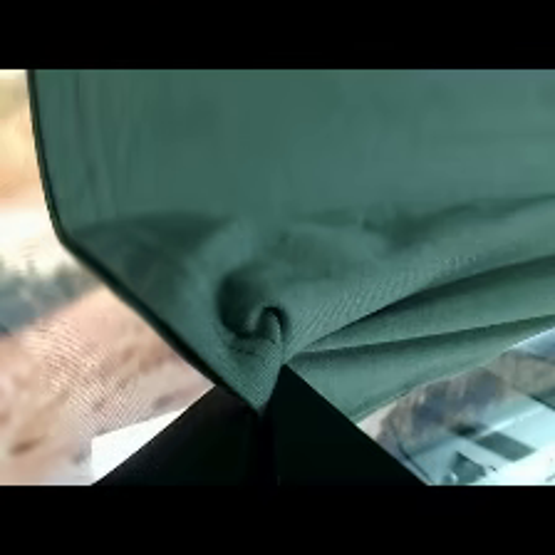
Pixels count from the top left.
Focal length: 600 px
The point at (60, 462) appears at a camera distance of 10 inches.
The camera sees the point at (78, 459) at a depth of 10 inches.
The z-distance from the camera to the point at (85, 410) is 10 inches.
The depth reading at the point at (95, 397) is 10 inches.
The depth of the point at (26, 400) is 9 inches.
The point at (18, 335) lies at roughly 9 inches from the camera.
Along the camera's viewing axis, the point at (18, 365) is 9 inches out.
